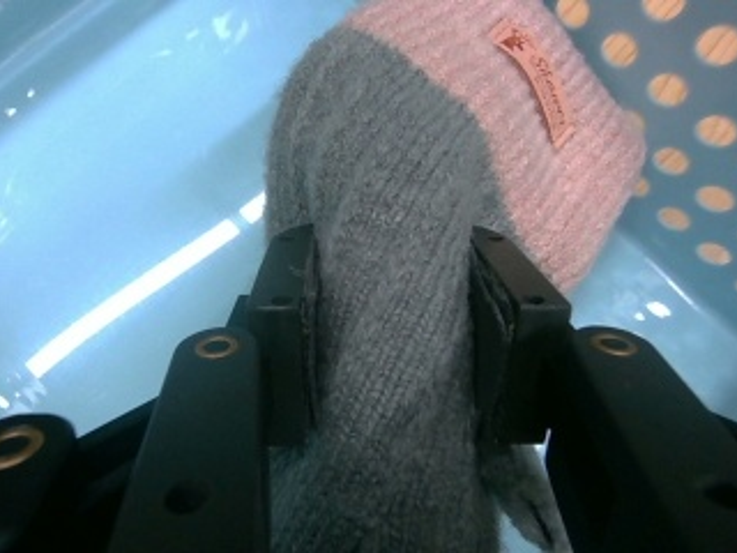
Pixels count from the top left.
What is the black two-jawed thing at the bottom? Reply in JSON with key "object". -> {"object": "gripper"}
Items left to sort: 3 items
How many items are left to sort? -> 3 items
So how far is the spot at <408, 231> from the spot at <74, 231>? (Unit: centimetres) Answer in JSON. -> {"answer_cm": 12.5}
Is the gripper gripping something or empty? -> Gripping something
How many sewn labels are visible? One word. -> One
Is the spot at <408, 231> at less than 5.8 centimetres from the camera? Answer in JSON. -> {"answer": false}
